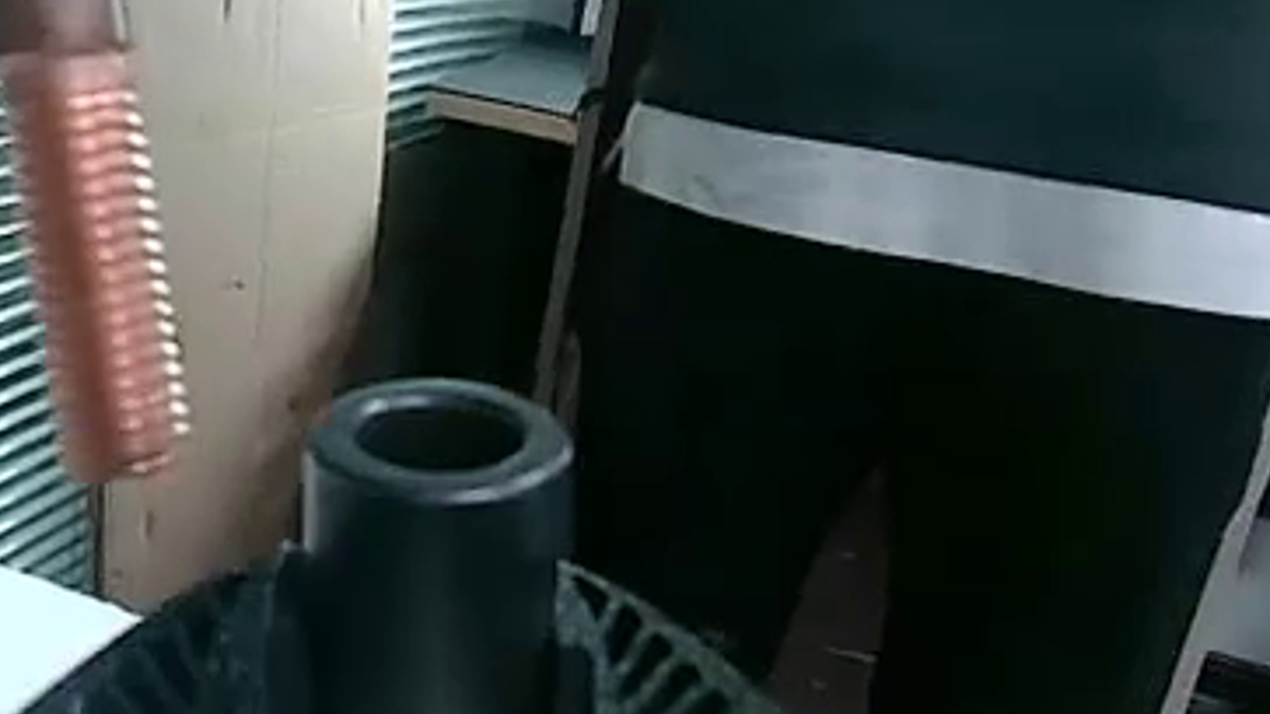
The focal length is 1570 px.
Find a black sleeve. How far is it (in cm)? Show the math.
Pixel: (435, 635)
Endpoints: (302, 633), (557, 649)
Span in the image = sqrt((557 - 302)^2 + (649 - 633)^2) = 256 px
Physical span ≈ 2.2 cm
Distance = focal length * physical span / span in the image = 1570 * 2.2 / 256 = 13.5 cm
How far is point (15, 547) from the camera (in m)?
1.244
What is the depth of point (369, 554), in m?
0.127
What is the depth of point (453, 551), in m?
0.125
